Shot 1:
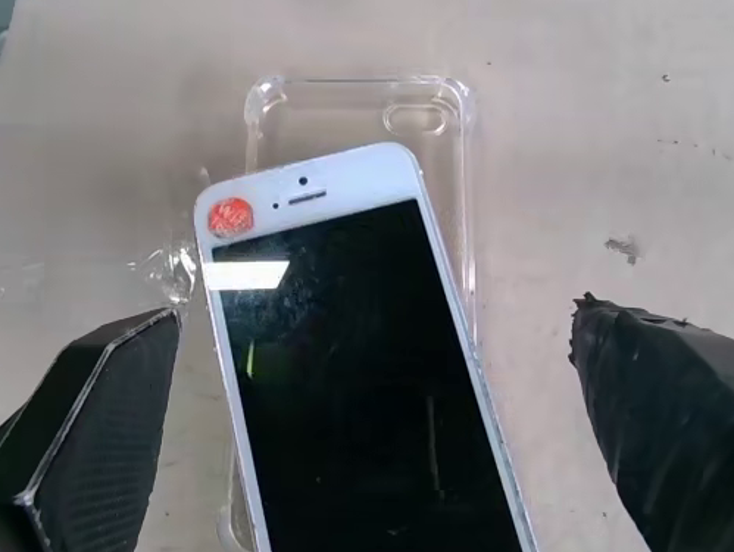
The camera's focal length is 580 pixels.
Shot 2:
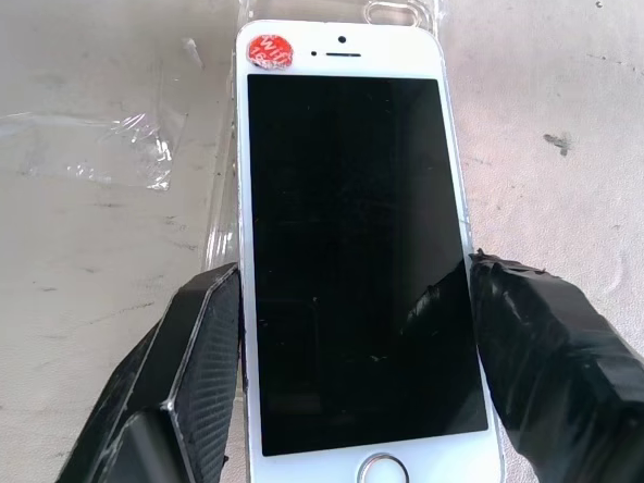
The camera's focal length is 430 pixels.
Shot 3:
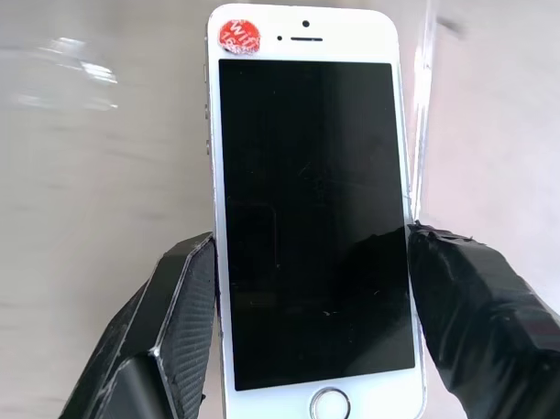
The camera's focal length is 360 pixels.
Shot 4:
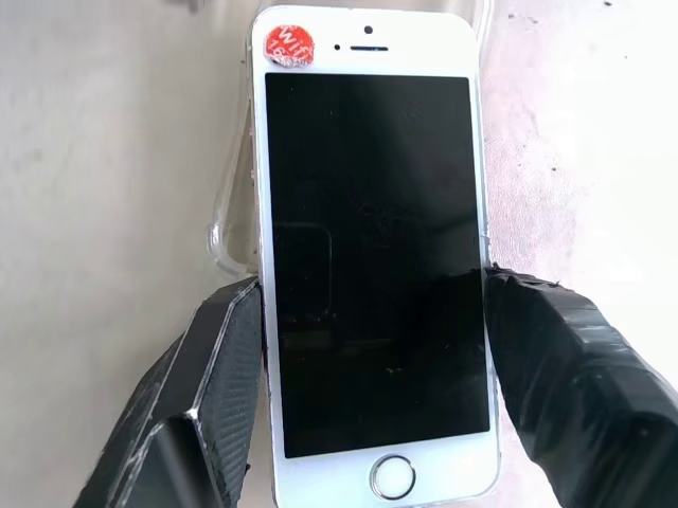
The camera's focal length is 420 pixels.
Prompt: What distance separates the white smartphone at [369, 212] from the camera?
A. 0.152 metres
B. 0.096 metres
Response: B

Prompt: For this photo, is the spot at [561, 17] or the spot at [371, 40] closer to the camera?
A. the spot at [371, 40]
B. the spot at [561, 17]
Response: A

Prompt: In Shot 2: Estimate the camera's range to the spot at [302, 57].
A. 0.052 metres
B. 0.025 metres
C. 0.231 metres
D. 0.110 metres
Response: D

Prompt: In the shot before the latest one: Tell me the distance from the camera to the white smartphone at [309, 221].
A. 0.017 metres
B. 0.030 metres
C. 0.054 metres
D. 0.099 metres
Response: D

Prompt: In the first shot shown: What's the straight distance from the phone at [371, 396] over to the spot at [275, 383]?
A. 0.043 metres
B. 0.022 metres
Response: B

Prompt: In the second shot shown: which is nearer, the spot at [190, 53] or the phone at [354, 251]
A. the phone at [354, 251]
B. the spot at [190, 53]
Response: A

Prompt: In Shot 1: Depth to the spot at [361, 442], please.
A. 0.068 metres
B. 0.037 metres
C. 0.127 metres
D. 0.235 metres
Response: C

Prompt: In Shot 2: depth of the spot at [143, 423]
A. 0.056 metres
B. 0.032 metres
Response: A

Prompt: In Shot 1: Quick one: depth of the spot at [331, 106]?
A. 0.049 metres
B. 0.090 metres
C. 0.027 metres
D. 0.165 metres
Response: D

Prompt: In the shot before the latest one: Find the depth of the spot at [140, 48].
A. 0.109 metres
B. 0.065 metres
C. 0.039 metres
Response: A

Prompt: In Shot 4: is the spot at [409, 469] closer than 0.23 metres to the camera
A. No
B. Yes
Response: B

